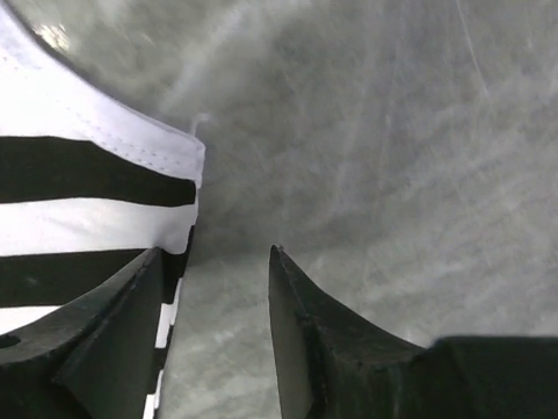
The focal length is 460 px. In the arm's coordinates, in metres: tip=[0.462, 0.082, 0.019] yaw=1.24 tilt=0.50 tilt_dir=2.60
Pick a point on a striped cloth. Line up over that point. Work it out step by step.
Striped cloth: at (8, 186)
Spot straight below the gripper: (213, 254)
Offset right in the picture: about -0.060 m
Offset up in the picture: about 0.028 m
Picture right, in the arm's axes = (cos(yaw), sin(yaw)) = (cos(1.24), sin(1.24)) = (0.325, 0.946)
Picture up, in the arm's axes = (-sin(yaw), cos(yaw)) = (-0.946, 0.325)
Move = offset right * picture right + offset up * picture up = -0.060 * (0.325, 0.946) + 0.028 * (-0.946, 0.325) = (-0.046, -0.048) m
New position = tip + move = (0.462, 0.082) + (-0.046, -0.048) = (0.416, 0.034) m
Length of the move = sqrt((-0.046)^2 + (-0.048)^2) = 0.066 m
Lined up before the move (within 0.02 m)? 0.066 >= 0.02, so no
